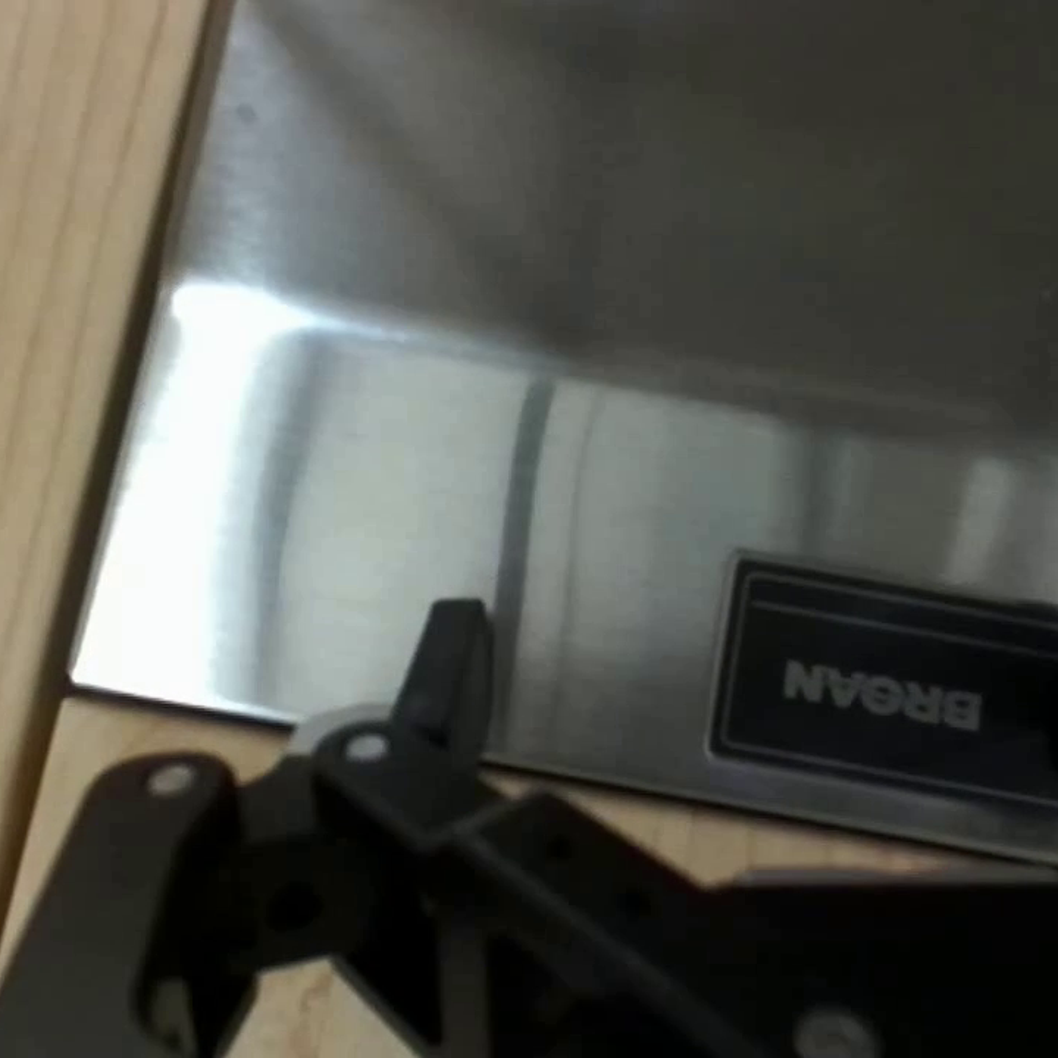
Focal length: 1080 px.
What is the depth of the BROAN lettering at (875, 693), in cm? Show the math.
Physical size: about 2.9 cm
Edges: (785, 678), (980, 712)
Size in the image = sqrt((980 - 785)^2 + (712 - 678)^2) = 198 px
Depth = focal length * physical size / size in the image = 1080 * 2.9 / 198 = 15.8 cm
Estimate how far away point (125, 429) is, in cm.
16.7
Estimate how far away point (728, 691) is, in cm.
16.0
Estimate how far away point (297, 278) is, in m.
0.168
